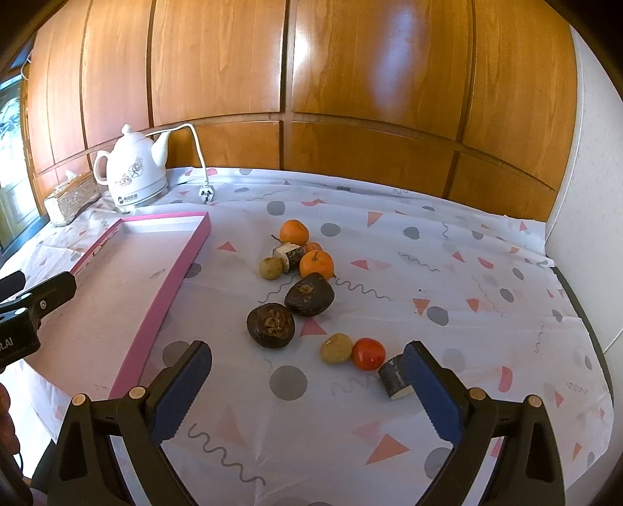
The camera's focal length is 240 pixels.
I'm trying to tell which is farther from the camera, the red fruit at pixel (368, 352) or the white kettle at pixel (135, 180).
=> white kettle
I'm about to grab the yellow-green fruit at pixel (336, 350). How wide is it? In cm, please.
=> 2.9
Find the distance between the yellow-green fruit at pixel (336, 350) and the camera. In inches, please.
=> 7.4
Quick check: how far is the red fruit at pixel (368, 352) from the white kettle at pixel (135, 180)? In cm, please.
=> 52.5
